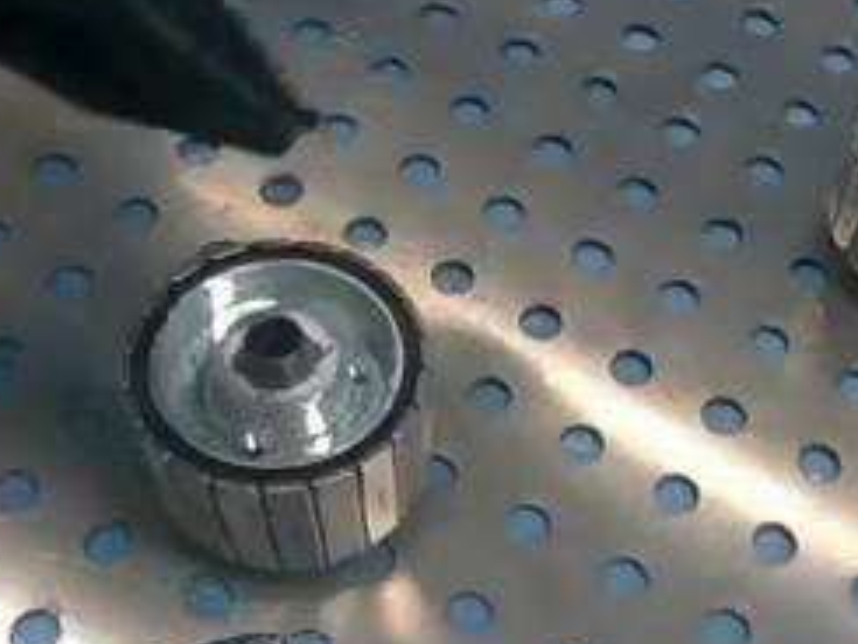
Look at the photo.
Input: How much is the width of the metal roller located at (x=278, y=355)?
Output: 3.5 centimetres
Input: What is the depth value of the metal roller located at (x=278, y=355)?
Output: 17.5 centimetres
